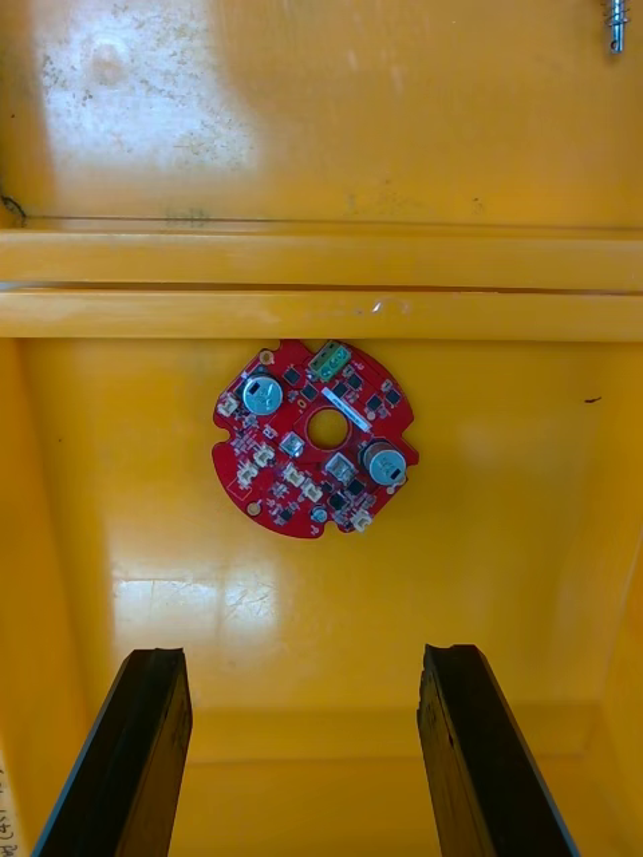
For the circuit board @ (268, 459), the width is 9.1 centimeters.
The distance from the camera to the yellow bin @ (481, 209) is 21.7 centimeters.
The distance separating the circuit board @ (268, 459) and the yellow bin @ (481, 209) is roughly 14.0 centimeters.
